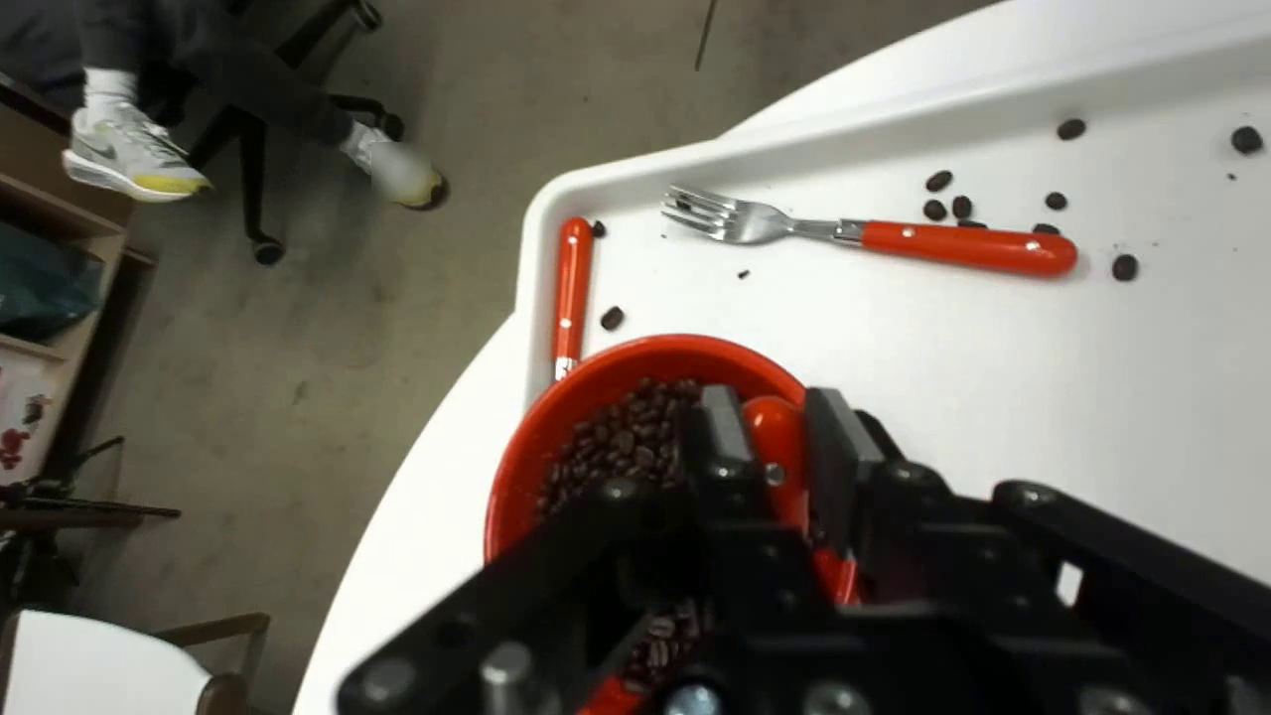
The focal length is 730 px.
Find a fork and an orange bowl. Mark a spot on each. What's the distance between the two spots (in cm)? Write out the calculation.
Fork: at (739, 221), depth ≈ 38.1 cm
Orange bowl: at (712, 360), depth ≈ 29.8 cm
Offset across the image ≈ 7.6 cm
Depth offset = 38.1 − 29.8 = 8.3 cm
Total distance = √(offset across the image² + depth offset²) = √(7.6² + 8.3²) = 11.3 cm
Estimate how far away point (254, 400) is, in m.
1.624
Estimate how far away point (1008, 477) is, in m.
0.295
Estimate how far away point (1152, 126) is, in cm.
31.2
